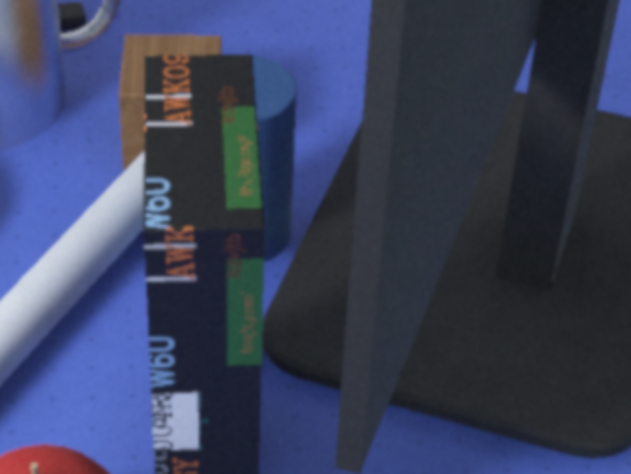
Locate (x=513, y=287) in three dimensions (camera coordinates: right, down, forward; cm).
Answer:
(8.9, 2.3, 73.9)

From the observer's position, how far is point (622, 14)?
0.911m

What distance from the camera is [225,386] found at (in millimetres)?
570

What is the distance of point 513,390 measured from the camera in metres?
0.695

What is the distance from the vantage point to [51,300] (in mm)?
706

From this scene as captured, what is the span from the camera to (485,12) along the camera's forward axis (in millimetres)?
511

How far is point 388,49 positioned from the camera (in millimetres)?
390

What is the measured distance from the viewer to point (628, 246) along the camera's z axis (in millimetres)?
762

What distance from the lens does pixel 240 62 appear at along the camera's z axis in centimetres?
57.8

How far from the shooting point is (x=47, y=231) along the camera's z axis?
2.520ft
